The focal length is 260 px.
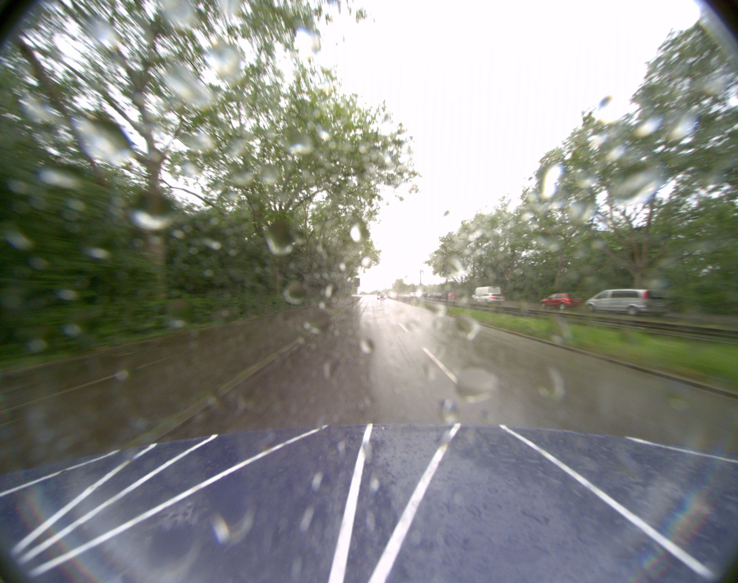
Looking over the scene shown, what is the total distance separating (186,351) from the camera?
6.89m

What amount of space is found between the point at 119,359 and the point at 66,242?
2.90 m

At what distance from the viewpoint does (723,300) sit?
690 inches

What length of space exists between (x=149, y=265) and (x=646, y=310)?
26811mm

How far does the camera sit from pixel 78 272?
5606 mm

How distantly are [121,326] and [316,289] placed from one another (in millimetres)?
25669

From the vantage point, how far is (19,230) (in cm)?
524

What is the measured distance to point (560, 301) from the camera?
24.6 meters

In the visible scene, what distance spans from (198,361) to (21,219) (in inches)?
159

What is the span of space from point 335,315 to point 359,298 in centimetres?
3778

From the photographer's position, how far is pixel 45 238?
516cm

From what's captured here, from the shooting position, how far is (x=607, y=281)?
2736 centimetres

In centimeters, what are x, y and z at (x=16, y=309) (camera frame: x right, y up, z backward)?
(-690, -30, -505)

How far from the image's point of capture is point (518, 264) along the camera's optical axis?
45.2 m

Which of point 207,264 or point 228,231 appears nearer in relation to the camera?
point 207,264

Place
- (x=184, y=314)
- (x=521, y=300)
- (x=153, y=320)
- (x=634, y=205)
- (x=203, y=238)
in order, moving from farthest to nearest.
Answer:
(x=521, y=300)
(x=634, y=205)
(x=203, y=238)
(x=184, y=314)
(x=153, y=320)

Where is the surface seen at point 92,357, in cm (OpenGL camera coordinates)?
(-652, -149, -608)

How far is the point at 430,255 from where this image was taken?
71.5 m

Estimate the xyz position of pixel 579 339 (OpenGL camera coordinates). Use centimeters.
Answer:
(552, -119, -684)

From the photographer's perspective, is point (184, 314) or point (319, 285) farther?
point (319, 285)

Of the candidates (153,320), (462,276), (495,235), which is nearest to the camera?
(153,320)

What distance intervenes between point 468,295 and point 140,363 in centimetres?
6151

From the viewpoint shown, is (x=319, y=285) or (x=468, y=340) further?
(x=319, y=285)
